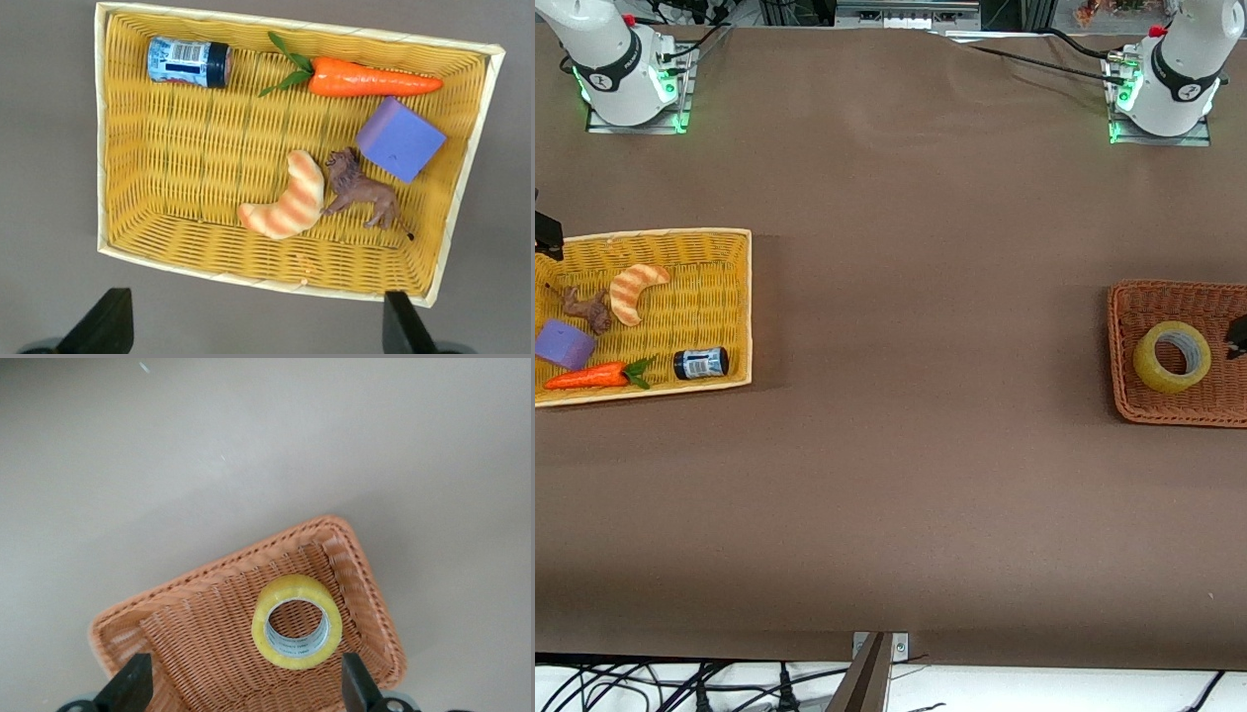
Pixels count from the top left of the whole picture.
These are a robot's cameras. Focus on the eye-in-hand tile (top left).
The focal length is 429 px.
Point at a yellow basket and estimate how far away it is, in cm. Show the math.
Pixel: (106, 143)
Edges: (99, 135), (468, 176)
Apparent size = sqrt((468 - 99)^2 + (176 - 135)^2) = 371 px
Real size ≈ 37.9 cm
Depth = focal length * real size / apparent size = 429 * 37.9 / 371 = 43.8 cm
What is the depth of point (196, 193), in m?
0.522
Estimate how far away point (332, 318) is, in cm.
56.6
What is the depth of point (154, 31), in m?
0.440
